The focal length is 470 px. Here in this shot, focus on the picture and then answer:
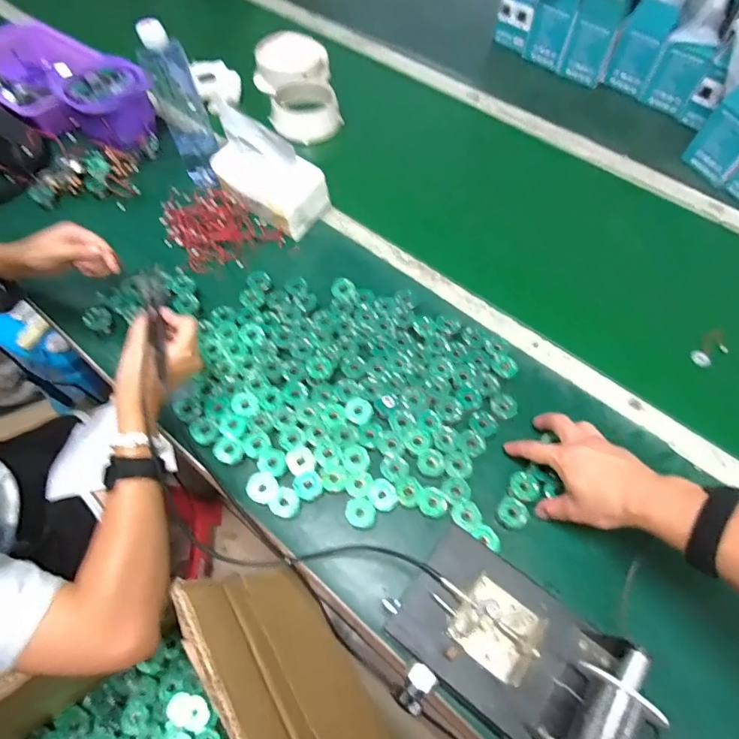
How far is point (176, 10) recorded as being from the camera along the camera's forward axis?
1757 mm

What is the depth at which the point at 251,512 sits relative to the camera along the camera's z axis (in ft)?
1.740

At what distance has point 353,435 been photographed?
565 millimetres

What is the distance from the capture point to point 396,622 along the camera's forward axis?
1.402 ft

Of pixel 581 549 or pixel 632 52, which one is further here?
pixel 632 52

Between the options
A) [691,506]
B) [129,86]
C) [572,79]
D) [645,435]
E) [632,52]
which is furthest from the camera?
[572,79]

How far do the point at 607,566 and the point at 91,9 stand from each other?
7.255 ft

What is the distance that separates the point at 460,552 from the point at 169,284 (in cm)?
52.8

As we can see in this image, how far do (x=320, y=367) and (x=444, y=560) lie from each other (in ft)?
0.867

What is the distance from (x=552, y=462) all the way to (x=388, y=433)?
0.610 feet

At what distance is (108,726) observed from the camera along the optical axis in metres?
0.583

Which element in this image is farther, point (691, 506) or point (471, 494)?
point (471, 494)

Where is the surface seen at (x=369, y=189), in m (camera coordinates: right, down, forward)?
(-0.001, -0.321, 0.837)

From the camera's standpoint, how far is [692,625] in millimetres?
499

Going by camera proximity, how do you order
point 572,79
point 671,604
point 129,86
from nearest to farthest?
point 671,604 < point 129,86 < point 572,79

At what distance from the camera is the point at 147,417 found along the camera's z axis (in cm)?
46.8

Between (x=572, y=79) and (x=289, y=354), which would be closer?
(x=289, y=354)

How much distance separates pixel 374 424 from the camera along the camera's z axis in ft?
1.879

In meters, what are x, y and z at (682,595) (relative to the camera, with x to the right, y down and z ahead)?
(0.337, 0.244, 0.505)

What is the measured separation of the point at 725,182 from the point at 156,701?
1.190m

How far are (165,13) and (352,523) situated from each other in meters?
2.076

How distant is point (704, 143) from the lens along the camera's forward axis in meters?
0.825

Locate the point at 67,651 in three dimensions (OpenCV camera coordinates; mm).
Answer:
(-244, 228, 380)
